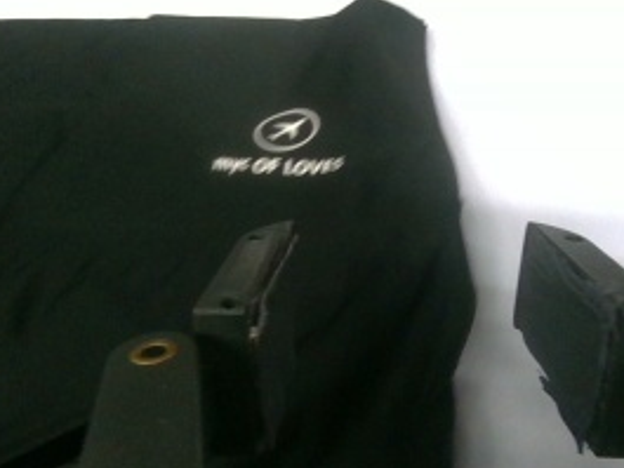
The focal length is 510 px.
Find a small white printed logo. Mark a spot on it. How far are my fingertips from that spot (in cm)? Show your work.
Where the fingertips would meet: at (397, 266), depth: about 11.2 cm
Small white printed logo: at (286, 146), depth: about 18.5 cm
Forward = object depth - fingertip depth = 18.5 - 11.2 = 7.3 cm
Right of the fingertips: about -3.4 cm
Down from the fingertips: about -3.9 cm
Distance = sqrt(forward^2 + right^2 + down^2) = sqrt(7.3^2 + (-3.4)^2 + (-3.9)^2) = 8.9 cm
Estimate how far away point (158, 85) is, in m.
0.210
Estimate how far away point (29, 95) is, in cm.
22.2
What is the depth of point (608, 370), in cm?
7.1
